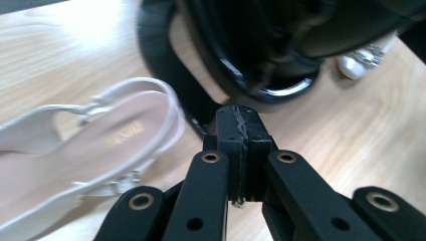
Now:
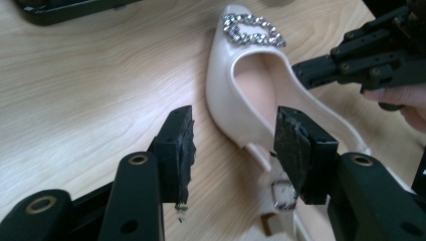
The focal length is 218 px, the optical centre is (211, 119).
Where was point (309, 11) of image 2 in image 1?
[375, 82]
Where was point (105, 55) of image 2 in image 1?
hidden
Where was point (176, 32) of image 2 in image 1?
[287, 129]
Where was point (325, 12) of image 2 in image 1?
[388, 79]
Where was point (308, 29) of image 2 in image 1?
[378, 100]
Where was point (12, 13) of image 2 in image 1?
[198, 139]
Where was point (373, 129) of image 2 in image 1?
out of view
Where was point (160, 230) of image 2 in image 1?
on the gripper
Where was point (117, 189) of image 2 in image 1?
on the gripper
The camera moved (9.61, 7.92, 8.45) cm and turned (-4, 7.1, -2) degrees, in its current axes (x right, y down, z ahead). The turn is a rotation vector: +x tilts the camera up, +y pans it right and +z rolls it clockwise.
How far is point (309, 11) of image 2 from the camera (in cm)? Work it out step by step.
Same point in image 1: (375, 82)
Lens distortion: small
Without the rotation = (375, 82) rotated by (4, -7.1, 2) degrees = (339, 75)
Shift in y = 75 - 11 = 64 px
Pixels from centre = 75 - 119 = -44 px
Depth = (focal length × move down - pixels from centre × move ahead) / shift = (218 × 7.92 - (-44) × 8.45) / 64 = (1726.56 - (-371.8)) / 64 = 2098.36 / 64 = 32.8 cm
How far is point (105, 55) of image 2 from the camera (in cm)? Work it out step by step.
Same point in image 1: hidden, so can't triangulate
Estimated depth ≈ 17.2 cm
